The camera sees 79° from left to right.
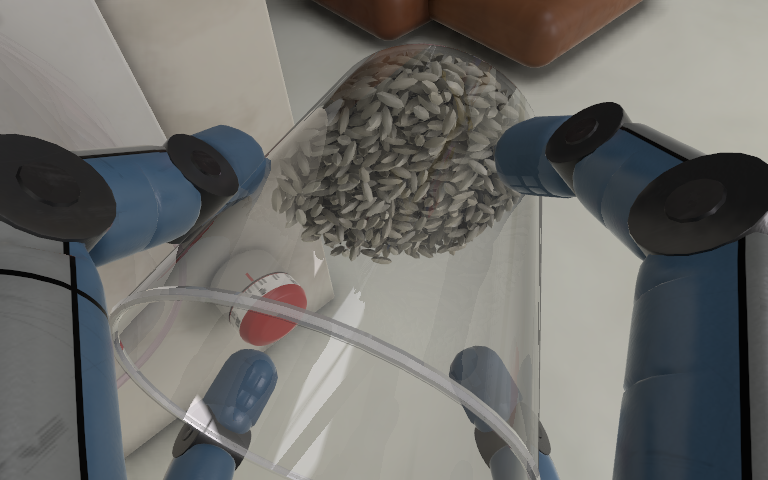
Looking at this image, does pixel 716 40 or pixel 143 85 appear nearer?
pixel 143 85

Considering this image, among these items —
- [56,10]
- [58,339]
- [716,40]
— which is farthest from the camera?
[716,40]

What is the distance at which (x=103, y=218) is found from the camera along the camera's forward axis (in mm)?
65

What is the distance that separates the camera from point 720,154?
2.51 inches

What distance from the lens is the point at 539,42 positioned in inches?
28.59

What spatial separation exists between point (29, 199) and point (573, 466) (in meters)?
0.488

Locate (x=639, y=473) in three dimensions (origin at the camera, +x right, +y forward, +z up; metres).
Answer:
(0.025, 0.046, -0.023)

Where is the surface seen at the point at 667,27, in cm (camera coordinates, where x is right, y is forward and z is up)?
(53.1, 88.0, 39.8)

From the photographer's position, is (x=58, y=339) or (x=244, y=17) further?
(x=244, y=17)

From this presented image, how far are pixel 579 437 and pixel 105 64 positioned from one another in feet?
1.571

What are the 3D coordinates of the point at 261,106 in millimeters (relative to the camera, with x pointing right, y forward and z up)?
(-83, 317, 90)

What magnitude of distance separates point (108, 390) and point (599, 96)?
0.845 m

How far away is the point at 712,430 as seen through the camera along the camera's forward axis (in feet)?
0.144

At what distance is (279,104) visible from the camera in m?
0.327

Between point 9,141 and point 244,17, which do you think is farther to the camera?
point 244,17

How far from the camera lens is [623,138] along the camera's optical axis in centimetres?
8.1

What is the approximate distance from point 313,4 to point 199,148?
1.007 meters

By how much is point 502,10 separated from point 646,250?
0.789 metres

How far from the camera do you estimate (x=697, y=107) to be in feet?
2.423

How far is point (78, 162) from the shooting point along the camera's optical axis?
0.067 meters

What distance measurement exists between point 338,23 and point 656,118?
600 mm

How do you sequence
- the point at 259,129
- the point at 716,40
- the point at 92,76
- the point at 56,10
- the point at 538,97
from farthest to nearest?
the point at 716,40
the point at 538,97
the point at 259,129
the point at 92,76
the point at 56,10

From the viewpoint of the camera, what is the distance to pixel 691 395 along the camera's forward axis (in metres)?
0.047
